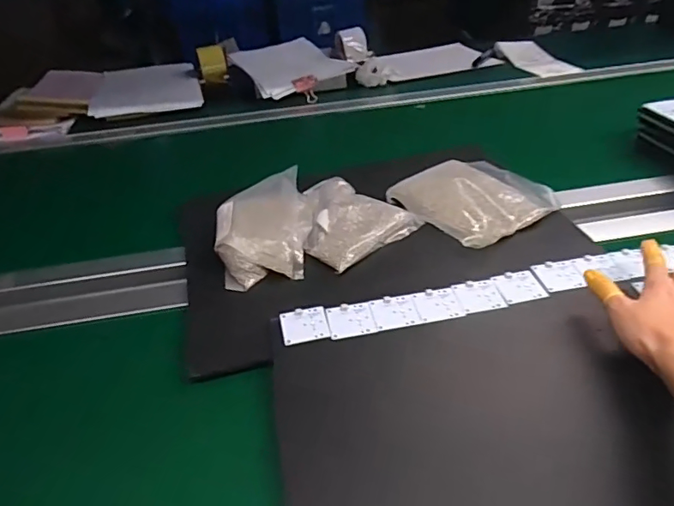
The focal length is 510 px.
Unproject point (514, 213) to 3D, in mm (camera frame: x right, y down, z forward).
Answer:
(228, -50, 648)

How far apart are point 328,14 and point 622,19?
4.135 feet

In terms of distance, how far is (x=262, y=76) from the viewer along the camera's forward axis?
1103 mm

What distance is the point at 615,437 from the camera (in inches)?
20.51

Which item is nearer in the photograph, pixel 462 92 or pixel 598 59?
pixel 462 92

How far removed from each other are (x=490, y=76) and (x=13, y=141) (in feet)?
3.326

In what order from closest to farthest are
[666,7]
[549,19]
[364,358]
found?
[364,358] < [666,7] < [549,19]

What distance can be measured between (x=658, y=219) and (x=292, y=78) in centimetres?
72.9

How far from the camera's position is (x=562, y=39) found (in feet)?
7.341

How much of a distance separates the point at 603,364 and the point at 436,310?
0.184 metres

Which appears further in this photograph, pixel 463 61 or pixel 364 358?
pixel 463 61

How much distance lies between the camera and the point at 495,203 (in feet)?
2.168

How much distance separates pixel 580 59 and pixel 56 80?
213.2 centimetres

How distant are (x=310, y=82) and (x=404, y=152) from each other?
0.246 m

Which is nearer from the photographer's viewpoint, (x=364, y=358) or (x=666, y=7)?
(x=364, y=358)

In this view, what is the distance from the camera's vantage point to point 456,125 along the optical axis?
1.063m

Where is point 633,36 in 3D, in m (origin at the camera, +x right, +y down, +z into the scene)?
(1.287, -0.941, 2.197)

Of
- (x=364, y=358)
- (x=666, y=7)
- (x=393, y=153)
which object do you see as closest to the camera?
(x=364, y=358)

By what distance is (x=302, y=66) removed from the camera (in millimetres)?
1156

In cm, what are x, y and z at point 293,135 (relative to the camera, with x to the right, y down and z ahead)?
(-9.1, -24.6, 106.2)

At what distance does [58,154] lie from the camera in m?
1.050

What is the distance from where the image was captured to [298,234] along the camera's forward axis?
61.6 centimetres

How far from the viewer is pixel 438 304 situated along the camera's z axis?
540 millimetres
